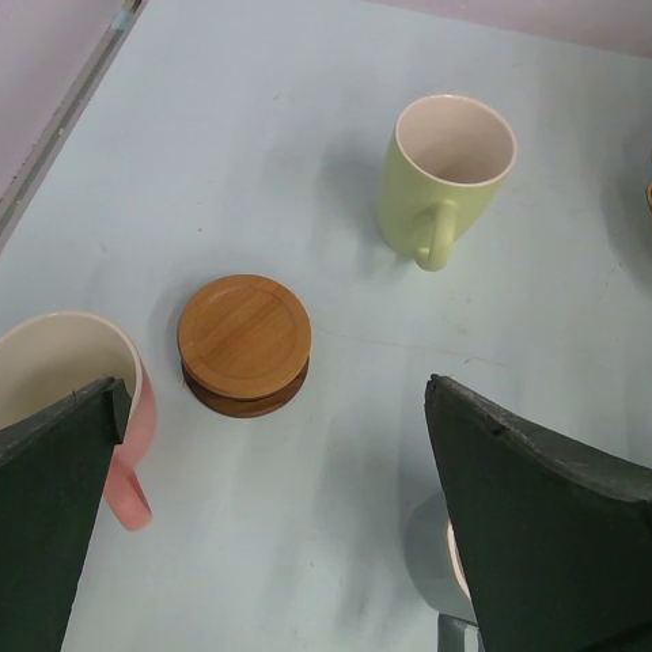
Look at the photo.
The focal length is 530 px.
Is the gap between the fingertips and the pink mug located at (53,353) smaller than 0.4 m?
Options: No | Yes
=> Yes
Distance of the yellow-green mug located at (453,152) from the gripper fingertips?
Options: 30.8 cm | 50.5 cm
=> 30.8 cm
